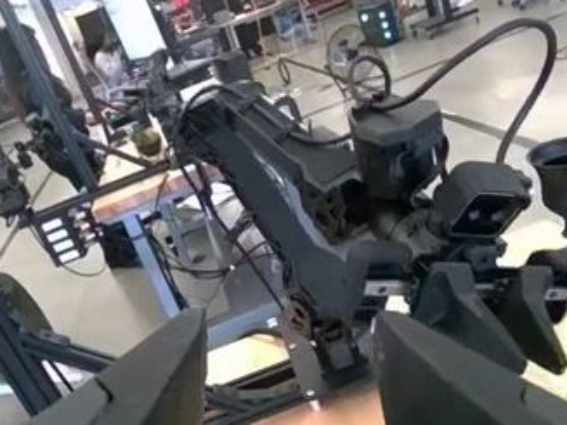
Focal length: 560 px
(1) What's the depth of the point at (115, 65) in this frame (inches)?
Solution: 132.8 inches
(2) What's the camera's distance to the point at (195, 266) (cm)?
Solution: 265.6 centimeters
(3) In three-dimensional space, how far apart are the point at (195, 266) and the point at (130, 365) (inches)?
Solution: 103.2 inches
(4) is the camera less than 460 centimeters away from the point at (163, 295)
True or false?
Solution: true
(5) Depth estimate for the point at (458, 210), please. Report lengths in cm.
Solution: 39.7 centimeters
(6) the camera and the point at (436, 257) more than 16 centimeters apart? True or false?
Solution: true
